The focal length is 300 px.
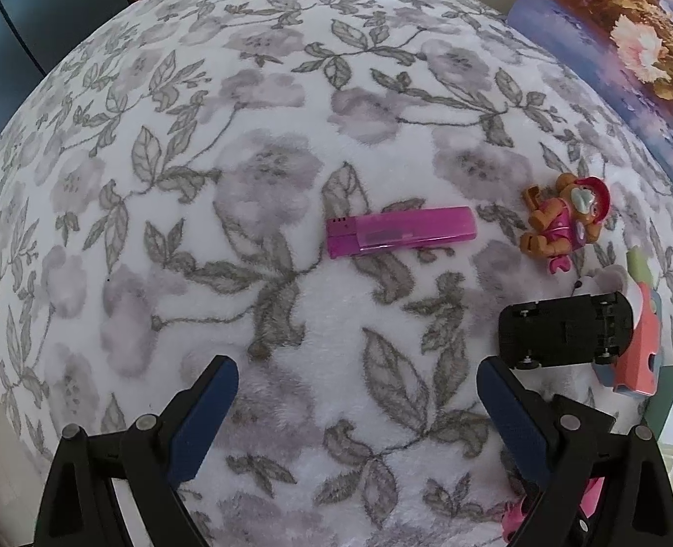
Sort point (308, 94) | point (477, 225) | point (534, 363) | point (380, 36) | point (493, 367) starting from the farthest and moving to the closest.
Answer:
point (380, 36)
point (308, 94)
point (477, 225)
point (534, 363)
point (493, 367)

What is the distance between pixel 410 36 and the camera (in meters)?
0.21

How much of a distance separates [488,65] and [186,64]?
0.881ft

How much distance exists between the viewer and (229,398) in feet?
0.34

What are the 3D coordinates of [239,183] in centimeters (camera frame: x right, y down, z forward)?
(-5.7, -5.2, 16.4)

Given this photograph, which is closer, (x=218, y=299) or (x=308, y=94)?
(x=218, y=299)

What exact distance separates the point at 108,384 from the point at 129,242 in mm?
87

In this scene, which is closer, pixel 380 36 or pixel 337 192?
pixel 337 192

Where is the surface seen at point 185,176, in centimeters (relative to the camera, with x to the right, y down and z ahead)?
(-9.5, -6.0, 16.5)

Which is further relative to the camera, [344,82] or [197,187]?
[344,82]

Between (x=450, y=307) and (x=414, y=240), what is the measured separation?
40mm

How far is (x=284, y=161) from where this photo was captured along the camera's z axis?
0.17 meters

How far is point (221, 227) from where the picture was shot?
0.515 ft

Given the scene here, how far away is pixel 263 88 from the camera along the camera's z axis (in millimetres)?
183

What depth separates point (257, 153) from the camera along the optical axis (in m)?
0.17

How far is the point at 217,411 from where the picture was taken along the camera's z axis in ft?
0.30

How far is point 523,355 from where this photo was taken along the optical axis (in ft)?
0.41

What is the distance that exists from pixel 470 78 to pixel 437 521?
31.5cm

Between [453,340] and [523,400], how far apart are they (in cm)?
7.0

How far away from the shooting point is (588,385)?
0.14m

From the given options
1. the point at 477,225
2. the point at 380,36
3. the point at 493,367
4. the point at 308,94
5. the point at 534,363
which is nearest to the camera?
the point at 493,367

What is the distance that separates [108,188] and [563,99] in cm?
40.1

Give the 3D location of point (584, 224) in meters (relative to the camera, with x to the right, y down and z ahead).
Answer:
(0.154, -0.031, 0.140)
